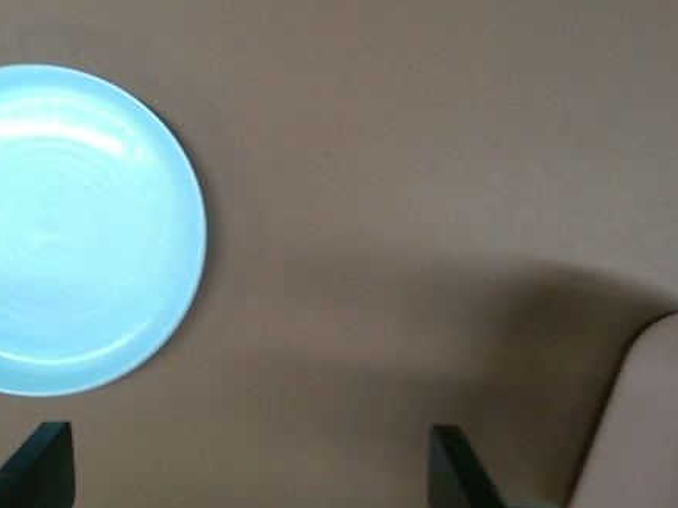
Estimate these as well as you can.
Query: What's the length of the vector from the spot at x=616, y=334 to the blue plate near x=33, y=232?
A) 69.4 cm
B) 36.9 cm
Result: B)
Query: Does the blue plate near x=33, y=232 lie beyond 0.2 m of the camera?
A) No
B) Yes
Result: B)
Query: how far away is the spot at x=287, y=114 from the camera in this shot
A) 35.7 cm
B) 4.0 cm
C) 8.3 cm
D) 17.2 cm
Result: A)
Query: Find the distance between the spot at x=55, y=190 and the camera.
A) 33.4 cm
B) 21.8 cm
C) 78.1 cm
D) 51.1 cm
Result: A)
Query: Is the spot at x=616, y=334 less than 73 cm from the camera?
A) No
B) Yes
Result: B)
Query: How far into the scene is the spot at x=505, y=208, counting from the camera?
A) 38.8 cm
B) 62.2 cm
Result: A)
